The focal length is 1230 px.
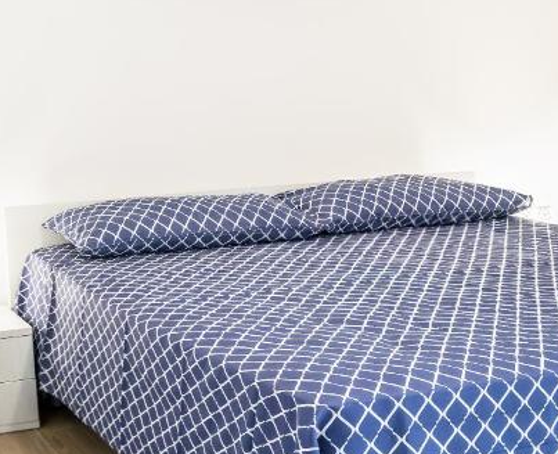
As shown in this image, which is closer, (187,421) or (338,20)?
(187,421)

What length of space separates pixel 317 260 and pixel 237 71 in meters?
1.02

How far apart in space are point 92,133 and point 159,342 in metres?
1.50

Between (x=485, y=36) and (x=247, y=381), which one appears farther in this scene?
(x=485, y=36)

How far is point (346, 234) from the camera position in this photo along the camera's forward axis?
3.77 meters

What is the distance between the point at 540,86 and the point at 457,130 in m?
0.41

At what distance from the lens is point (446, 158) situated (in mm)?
4442

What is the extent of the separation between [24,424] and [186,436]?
4.27ft

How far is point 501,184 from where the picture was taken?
4530 millimetres

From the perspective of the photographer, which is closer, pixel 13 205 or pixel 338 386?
pixel 338 386

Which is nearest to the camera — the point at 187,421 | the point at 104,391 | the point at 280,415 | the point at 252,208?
the point at 280,415

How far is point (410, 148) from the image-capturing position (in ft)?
14.4

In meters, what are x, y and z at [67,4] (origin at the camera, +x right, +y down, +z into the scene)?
(-0.65, -0.68, 3.88)

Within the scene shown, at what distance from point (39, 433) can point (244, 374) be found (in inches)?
59.5

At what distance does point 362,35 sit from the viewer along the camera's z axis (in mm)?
4278

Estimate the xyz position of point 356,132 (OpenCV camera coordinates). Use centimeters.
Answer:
(27, -33, 431)

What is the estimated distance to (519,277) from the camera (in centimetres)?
302

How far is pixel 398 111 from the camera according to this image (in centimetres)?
437

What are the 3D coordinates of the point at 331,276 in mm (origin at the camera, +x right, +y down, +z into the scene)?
(134, 125, 3116)

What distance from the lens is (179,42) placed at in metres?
4.03

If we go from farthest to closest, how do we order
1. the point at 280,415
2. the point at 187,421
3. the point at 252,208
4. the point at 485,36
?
the point at 485,36 > the point at 252,208 > the point at 187,421 > the point at 280,415

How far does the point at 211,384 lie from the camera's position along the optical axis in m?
2.29

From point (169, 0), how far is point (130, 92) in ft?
1.04
